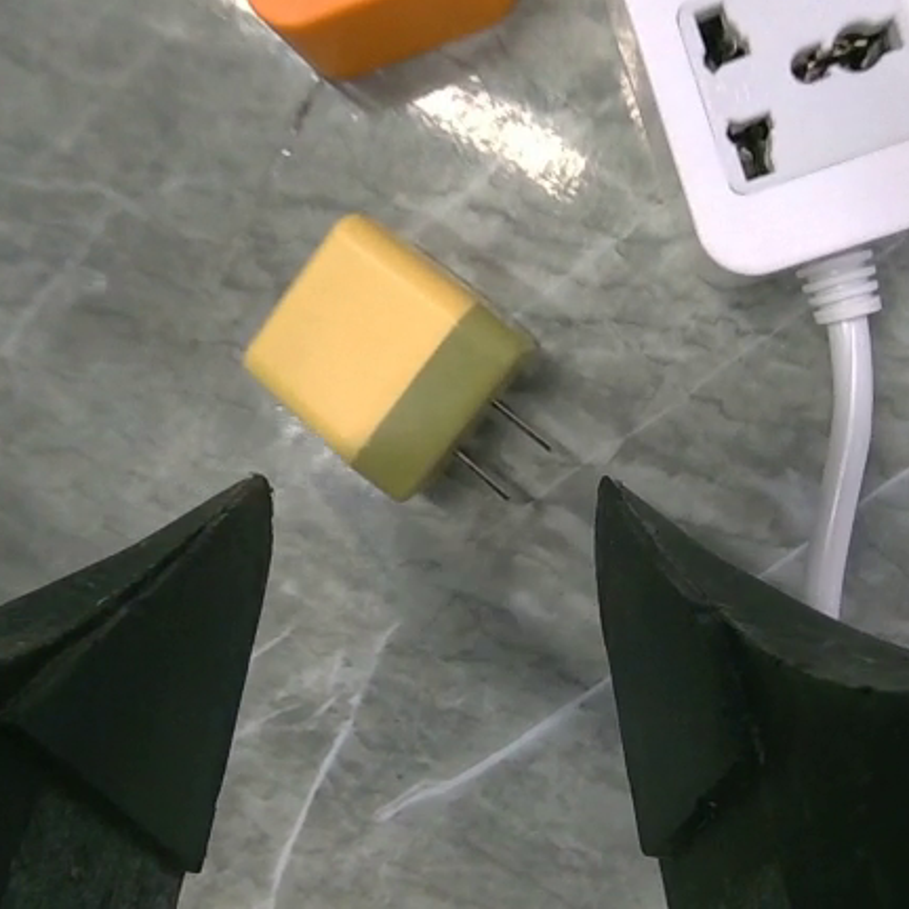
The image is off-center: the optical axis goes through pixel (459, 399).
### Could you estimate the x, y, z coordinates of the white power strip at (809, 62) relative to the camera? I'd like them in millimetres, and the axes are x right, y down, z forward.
58, -56, 136

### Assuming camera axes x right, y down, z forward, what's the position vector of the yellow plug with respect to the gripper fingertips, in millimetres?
-9, -27, 9

